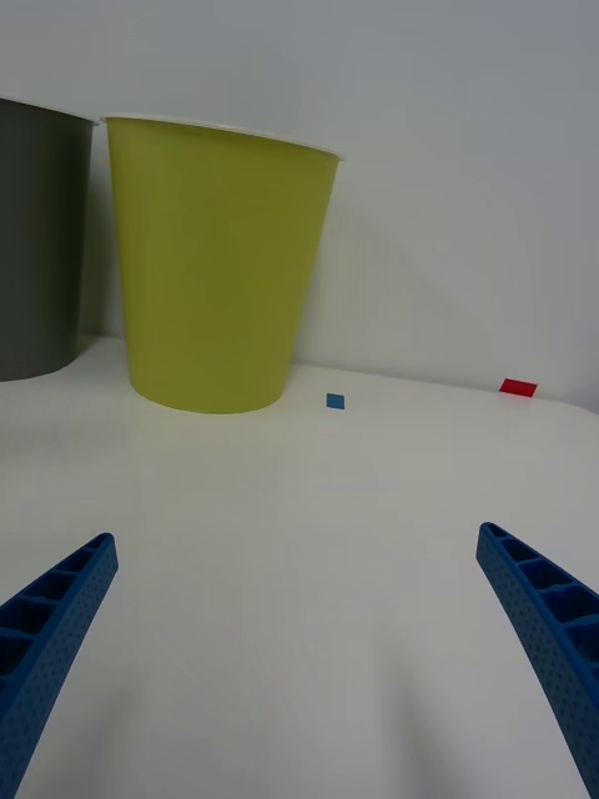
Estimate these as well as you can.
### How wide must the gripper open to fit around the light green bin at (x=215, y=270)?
0.167 meters

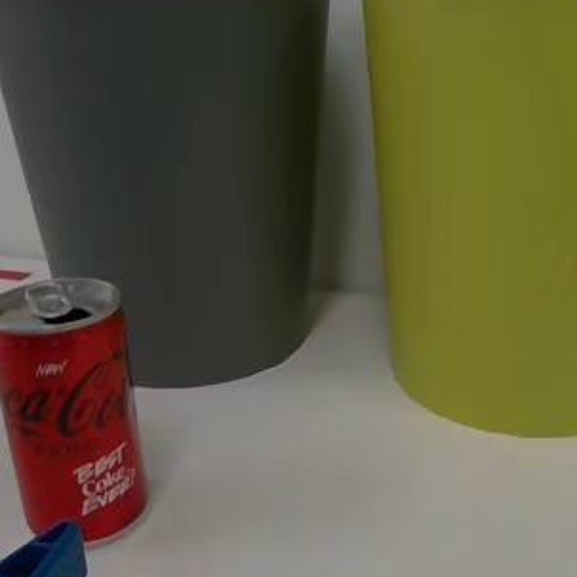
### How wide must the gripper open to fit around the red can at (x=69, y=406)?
0.049 meters

